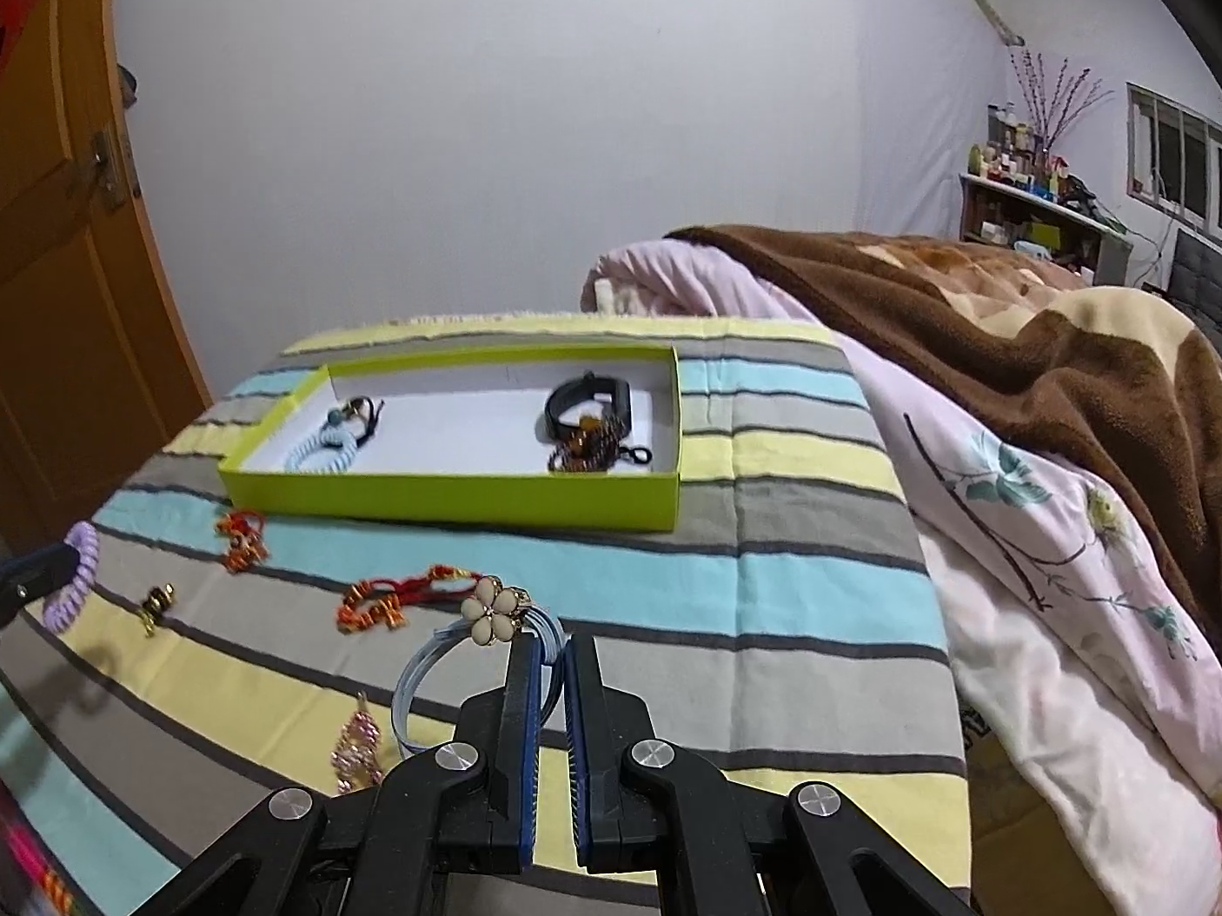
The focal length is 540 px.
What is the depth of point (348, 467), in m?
0.332
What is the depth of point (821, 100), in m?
1.127
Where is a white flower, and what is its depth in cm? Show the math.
Location: (494, 608)
Edge pixels: (476, 643), (504, 587)
Size in pixels = sqrt((504 - 476)**2 + (643 - 587)**2) = 63 px
Physical size ~ 1.6 cm
Depth = focal length * physical size / size in pixels = 540 * 1.6 / 63 = 13.7 cm
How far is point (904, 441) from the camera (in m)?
0.371
